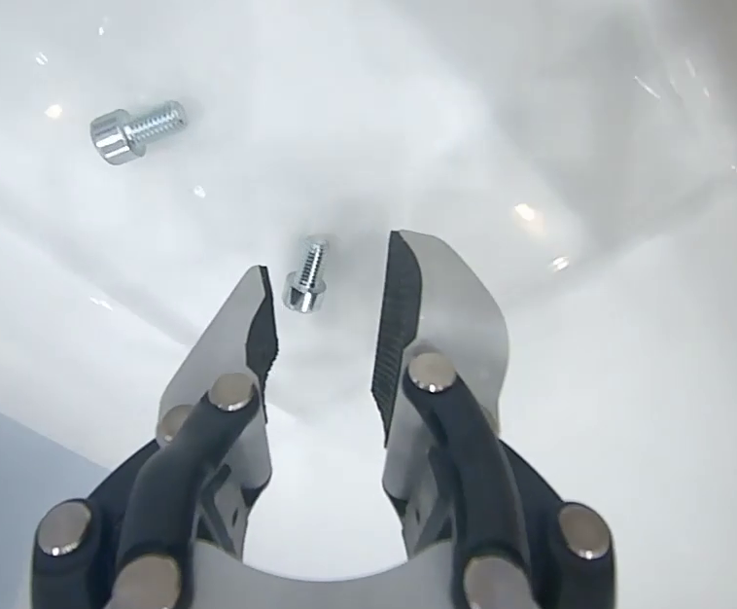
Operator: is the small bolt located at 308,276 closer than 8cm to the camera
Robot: nope
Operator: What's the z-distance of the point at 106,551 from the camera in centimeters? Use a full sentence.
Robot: The distance from the camera to the point at 106,551 is 7.0cm.
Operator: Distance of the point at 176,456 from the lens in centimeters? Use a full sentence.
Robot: The distance between the lens and the point at 176,456 is 7.6cm.
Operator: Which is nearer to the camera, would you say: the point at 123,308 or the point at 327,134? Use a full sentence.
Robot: Of the point at 123,308 and the point at 327,134, nearest the camera position is the point at 327,134.
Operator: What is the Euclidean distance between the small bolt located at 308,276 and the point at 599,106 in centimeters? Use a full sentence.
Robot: The vector from the small bolt located at 308,276 to the point at 599,106 has a length of 9.2cm.
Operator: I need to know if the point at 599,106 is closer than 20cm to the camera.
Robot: yep
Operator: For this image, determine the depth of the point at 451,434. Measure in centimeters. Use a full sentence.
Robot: The z-distance from the camera to the point at 451,434 is 7.9cm.
